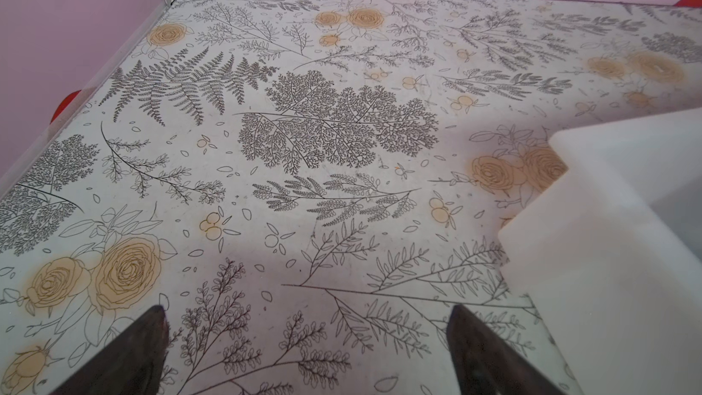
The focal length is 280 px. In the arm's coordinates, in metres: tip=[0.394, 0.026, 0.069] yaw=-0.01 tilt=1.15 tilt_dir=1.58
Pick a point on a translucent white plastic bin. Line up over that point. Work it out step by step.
Translucent white plastic bin: at (616, 246)
Where the gripper would land: (313, 349)
Offset right in the image ≈ 0.107 m
Offset up in the image ≈ 0.018 m
Image right, in the arm's axes = (cos(yaw), sin(yaw)) = (cos(-0.01), sin(-0.01)) = (1.000, -0.010)
Image up, in the arm's axes = (-sin(yaw), cos(yaw)) = (0.010, 1.000)
Move = offset right × image right + offset up × image up = 0.107 × (1.000, -0.010) + 0.018 × (0.010, 1.000) = (0.107, 0.017) m
Target = tip + move = (0.394, 0.026) + (0.107, 0.017) = (0.501, 0.043) m
Length of the move = √(0.107² + 0.017²) = 0.108 m
Lined up before the move (within 0.02 m)? 0.108 ≥ 0.02, so no
